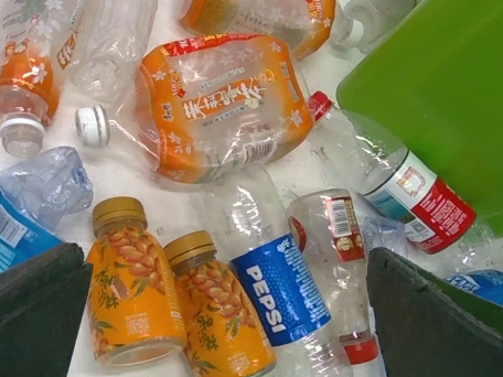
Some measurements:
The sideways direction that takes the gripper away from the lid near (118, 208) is right.
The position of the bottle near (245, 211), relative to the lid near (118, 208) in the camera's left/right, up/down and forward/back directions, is 0.09 meters to the right, 0.00 meters down and 0.03 meters forward.
